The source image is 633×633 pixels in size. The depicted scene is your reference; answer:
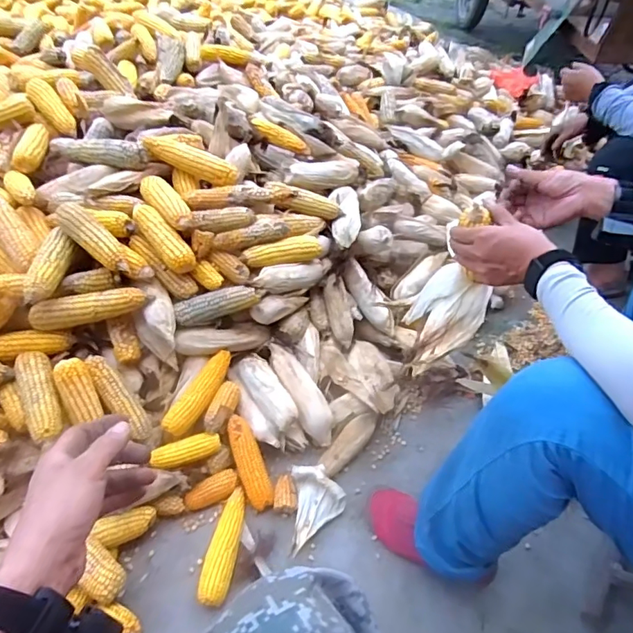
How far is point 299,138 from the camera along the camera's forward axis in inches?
46.90

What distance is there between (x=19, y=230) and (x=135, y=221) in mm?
210

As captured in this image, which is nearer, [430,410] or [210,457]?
[210,457]

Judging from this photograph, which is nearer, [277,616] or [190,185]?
[277,616]

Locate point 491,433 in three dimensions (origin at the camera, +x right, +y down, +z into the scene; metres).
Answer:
(0.204, 0.136, 0.566)

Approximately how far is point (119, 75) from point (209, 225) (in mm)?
653

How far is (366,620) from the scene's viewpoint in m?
0.394

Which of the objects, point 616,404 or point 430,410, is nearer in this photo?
point 616,404

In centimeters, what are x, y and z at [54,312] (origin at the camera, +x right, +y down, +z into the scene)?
(-45.8, -0.7, 84.5)

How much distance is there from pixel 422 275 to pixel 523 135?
91.0 centimetres

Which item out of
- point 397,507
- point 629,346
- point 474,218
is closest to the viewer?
point 629,346

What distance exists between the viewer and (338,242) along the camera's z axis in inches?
41.23

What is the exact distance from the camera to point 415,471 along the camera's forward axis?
0.921m

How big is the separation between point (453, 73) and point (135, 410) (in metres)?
2.001

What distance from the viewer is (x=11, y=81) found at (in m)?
1.274

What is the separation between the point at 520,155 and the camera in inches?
61.58

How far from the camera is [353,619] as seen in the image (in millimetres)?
402

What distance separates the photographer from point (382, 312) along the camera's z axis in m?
1.081

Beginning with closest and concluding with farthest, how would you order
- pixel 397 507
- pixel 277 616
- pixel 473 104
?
pixel 277 616 < pixel 397 507 < pixel 473 104

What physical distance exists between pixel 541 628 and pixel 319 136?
1.127 metres

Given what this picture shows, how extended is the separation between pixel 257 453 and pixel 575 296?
1.938 feet

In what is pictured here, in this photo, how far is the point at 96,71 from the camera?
4.158ft

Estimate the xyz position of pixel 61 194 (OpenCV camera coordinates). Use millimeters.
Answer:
(-509, -244, 968)
